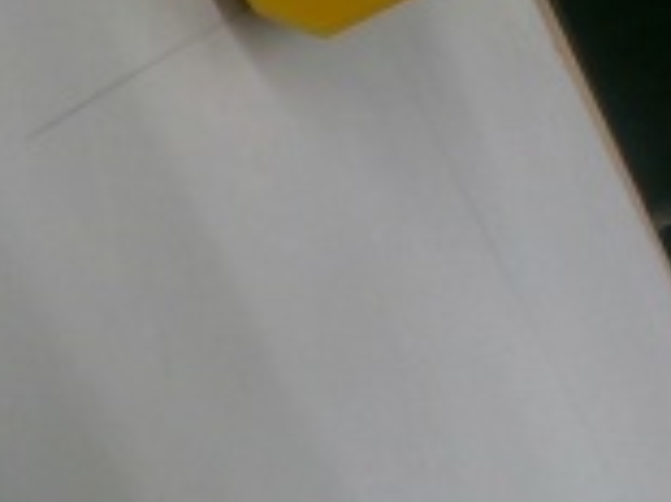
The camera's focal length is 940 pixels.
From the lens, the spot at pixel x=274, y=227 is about 18.7 centimetres away.
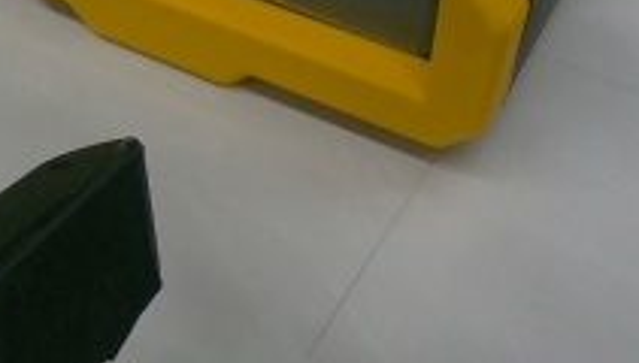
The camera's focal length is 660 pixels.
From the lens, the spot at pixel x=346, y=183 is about 17.5 centimetres away.
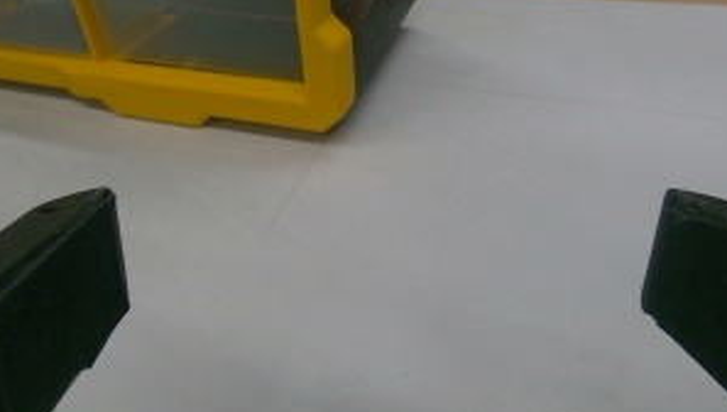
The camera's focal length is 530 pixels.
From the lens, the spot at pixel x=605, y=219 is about 20.3 centimetres away.
